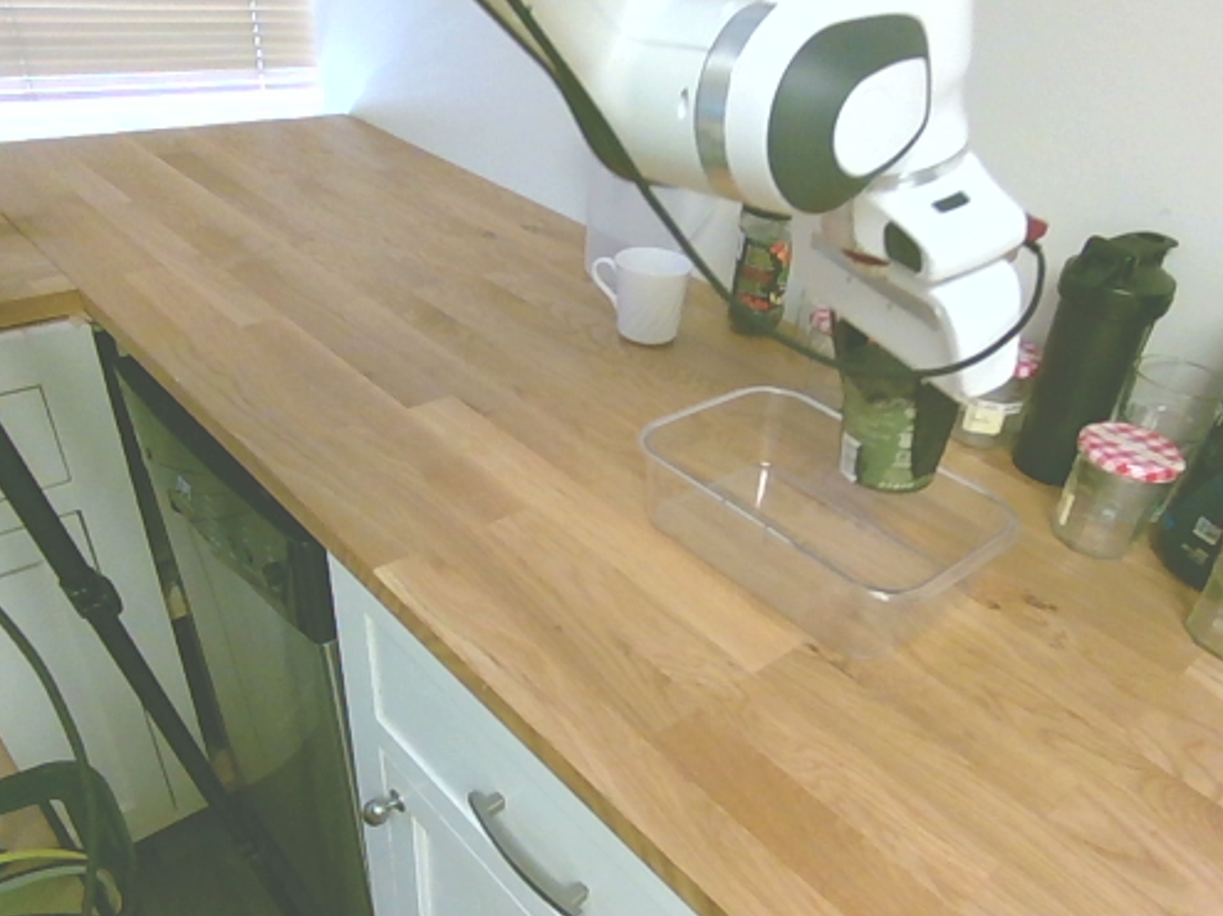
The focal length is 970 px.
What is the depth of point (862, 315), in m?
0.64
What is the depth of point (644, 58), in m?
0.48
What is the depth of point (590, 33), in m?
0.47
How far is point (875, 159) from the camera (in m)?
0.46
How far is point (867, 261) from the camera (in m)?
0.58
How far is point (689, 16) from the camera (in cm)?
47.2
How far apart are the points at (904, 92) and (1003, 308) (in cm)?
13.8
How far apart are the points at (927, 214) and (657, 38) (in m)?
0.17
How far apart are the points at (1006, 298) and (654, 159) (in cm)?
20.6
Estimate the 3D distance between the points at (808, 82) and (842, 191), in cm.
5.4
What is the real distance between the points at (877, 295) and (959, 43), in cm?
15.4
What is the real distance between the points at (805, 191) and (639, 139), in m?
0.10
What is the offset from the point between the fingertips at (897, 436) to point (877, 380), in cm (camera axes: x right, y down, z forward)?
-1.3, -4.3, 0.8
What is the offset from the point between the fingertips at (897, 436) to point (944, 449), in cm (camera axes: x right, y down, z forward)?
2.2, 1.4, -4.1
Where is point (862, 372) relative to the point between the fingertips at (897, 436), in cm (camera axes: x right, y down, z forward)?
-2.6, -4.6, -0.3
